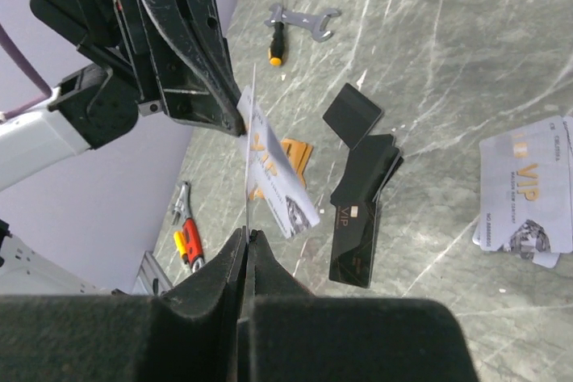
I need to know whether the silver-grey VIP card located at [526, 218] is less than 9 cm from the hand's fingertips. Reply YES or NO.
NO.
